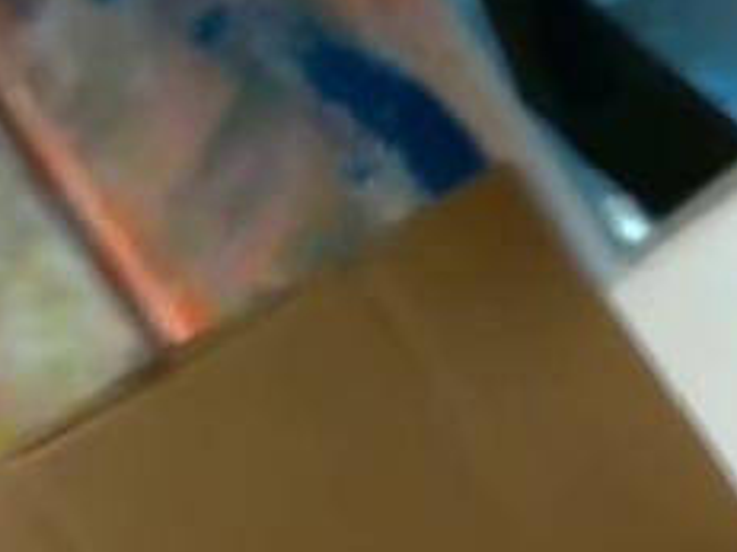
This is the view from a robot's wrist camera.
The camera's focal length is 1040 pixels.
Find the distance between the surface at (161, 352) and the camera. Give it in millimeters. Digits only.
1061
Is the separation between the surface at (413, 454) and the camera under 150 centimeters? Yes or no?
Yes
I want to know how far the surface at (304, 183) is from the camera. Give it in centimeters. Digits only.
112.9
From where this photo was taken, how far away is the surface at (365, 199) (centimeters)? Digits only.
113.7
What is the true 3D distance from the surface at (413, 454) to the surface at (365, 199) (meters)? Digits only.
0.277
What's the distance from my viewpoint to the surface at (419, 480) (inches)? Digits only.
41.8
